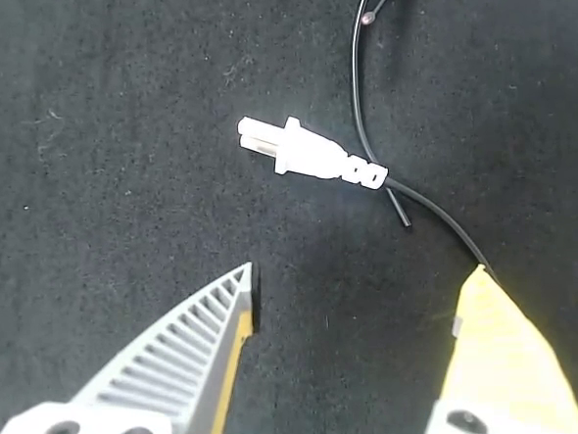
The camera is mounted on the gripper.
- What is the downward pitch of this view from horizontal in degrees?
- Roughly 84°.
